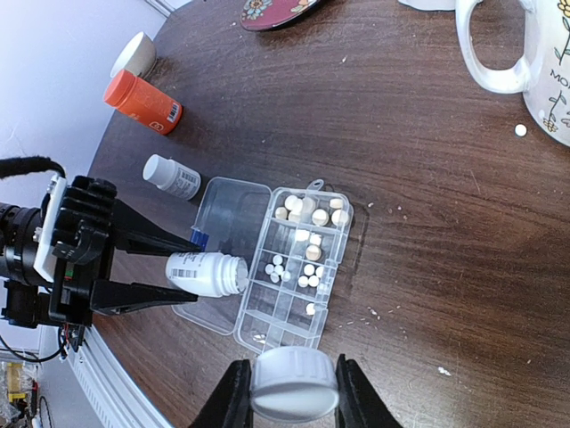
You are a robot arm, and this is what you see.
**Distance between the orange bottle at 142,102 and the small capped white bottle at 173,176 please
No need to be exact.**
14 cm

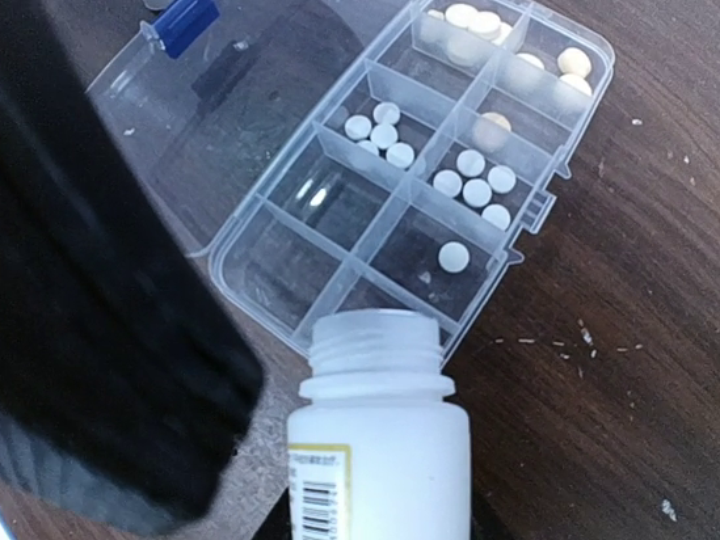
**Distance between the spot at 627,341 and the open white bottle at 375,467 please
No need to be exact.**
9 cm

